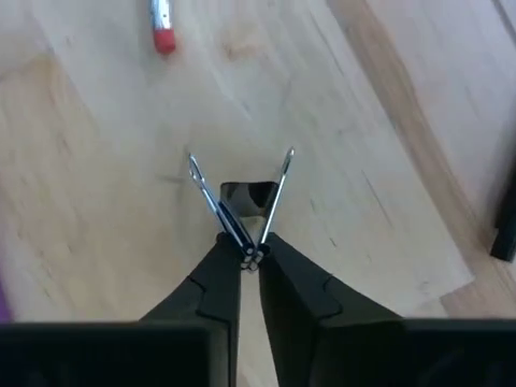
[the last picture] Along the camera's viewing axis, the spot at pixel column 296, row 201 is 0.12 metres out.
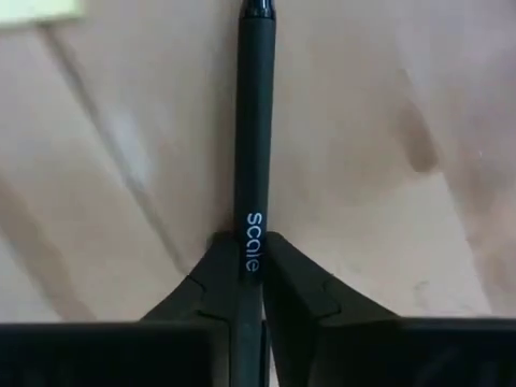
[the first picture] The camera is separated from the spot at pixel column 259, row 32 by 0.11 metres.
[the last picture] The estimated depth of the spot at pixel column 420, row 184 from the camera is 0.11 metres.
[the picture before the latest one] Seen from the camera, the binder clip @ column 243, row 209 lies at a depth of 0.12 metres.
